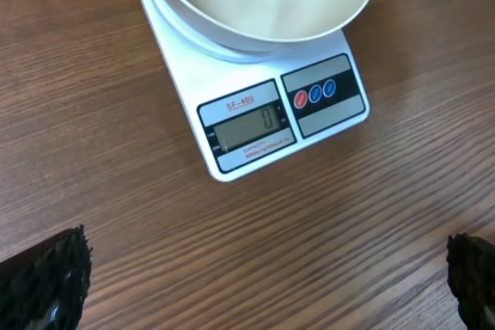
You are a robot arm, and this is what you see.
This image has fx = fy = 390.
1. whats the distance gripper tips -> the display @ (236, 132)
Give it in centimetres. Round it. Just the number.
21
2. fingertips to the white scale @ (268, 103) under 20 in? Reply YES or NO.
YES.
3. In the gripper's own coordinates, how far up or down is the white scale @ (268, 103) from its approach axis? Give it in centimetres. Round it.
down: 5
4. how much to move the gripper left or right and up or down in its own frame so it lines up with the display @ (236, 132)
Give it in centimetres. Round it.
left: 3, down: 7
